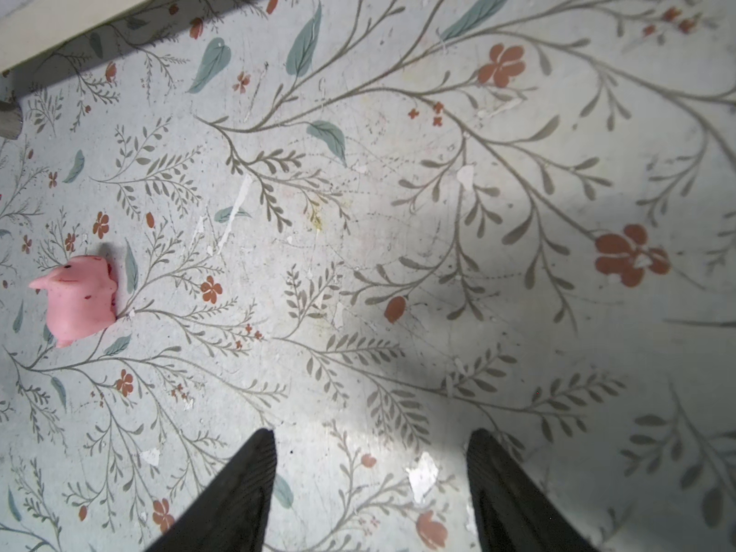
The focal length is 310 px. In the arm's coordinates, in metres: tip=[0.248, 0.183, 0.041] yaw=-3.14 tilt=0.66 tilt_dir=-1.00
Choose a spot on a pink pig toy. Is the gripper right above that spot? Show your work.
Pink pig toy: pixel (80, 284)
Spot straight below the gripper: (399, 408)
Gap right in the image ≈ -0.179 m
Gap up in the image ≈ 0.048 m
Image right, in the arm's axes = (cos(yaw), sin(yaw)) = (cos(-3.14), sin(-3.14)) = (-1.000, -0.002)
Image up, in the arm's axes = (-sin(yaw), cos(yaw)) = (0.002, -1.000)
Move = gap right × image right + gap up × image up = -0.179 × (-1.000, -0.002) + 0.048 × (0.002, -1.000) = (0.179, -0.048) m
Target = tip + move = (0.248, 0.183) + (0.179, -0.048) = (0.427, 0.135) m
Distance to move = √(0.179² + (-0.048)²) = 0.185 m
Lined up (within 0.02 m)? 0.185 ≥ 0.02, so no
